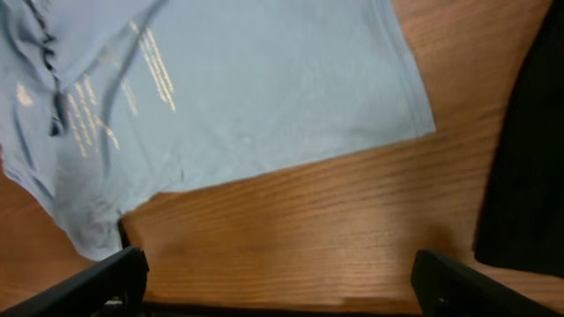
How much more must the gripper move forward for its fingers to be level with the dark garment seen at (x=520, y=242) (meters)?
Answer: 0.117
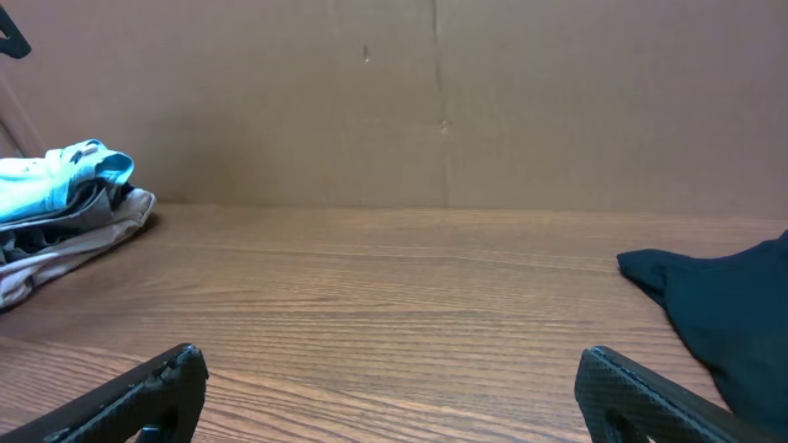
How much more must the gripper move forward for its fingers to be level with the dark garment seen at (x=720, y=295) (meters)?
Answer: 0.220
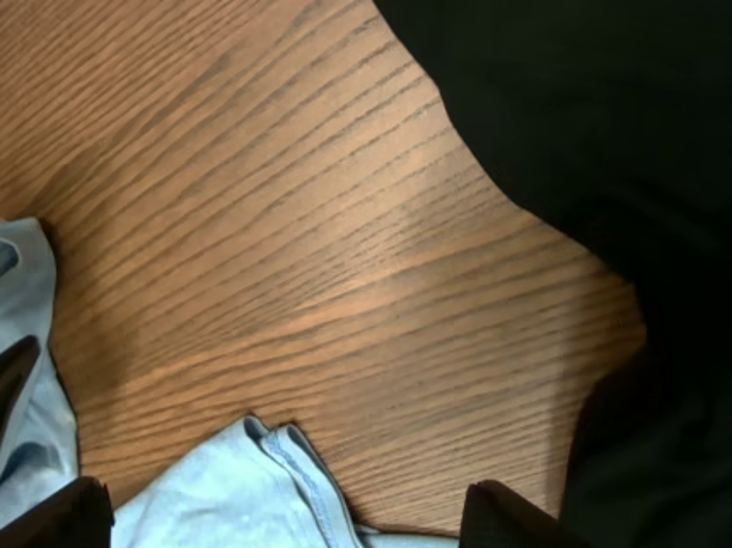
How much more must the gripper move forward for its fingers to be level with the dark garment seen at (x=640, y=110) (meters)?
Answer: 0.127
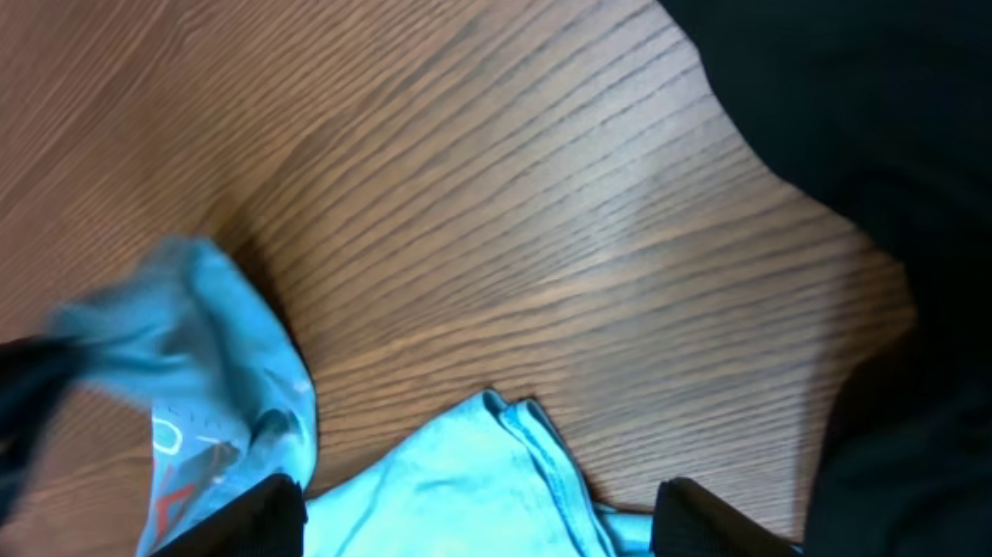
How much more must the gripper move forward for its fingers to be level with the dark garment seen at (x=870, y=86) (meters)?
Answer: 0.121
